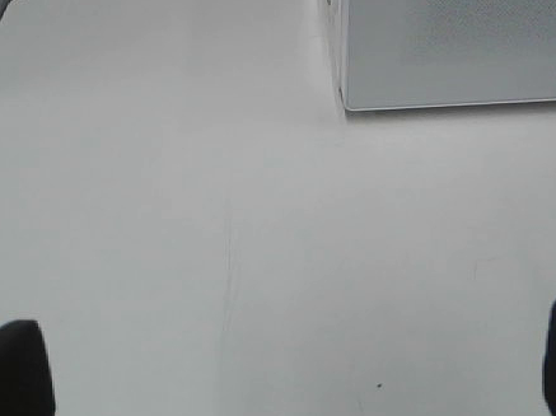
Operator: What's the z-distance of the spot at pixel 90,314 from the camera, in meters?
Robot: About 0.421 m from the camera.
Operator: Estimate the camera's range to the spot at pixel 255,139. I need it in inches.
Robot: 20.5 in.
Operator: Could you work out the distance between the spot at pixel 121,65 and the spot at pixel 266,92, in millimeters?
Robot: roughly 147 mm
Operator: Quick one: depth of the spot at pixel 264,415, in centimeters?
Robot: Roughly 36.8 cm.
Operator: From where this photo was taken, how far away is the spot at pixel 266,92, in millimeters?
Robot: It's 561 mm away.
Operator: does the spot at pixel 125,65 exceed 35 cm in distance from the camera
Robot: Yep
